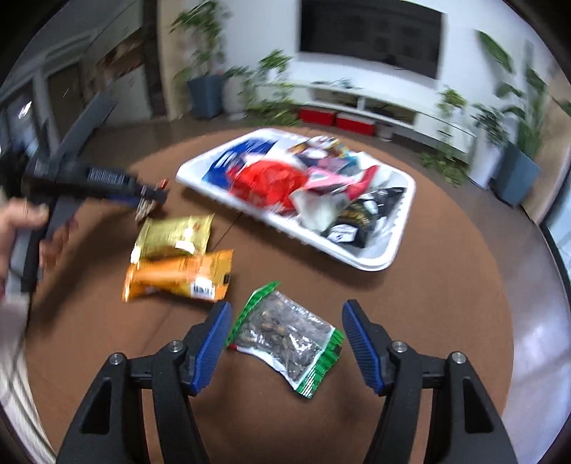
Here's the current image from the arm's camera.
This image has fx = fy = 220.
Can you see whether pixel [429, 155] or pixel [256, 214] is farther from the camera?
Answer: Pixel [429, 155]
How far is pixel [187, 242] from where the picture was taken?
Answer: About 0.189 m
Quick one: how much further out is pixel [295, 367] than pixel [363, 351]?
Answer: About 0.052 m
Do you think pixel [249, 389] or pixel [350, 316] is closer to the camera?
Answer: Pixel [350, 316]
